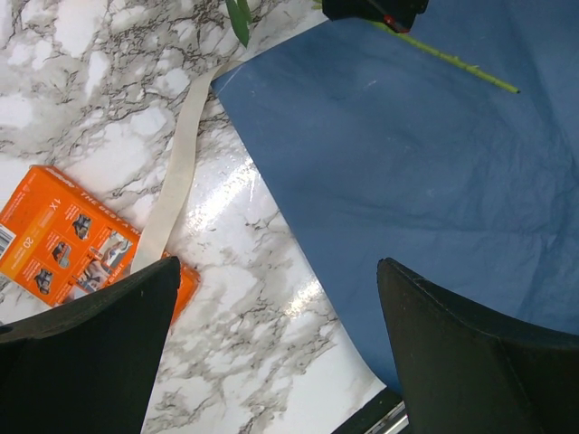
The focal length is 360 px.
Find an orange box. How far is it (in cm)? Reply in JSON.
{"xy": [67, 248], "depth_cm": 31.4}
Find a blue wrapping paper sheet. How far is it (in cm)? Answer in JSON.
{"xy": [386, 151], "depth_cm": 33.0}
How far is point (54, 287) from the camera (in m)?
0.32
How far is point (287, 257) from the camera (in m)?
0.34
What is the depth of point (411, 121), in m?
0.33
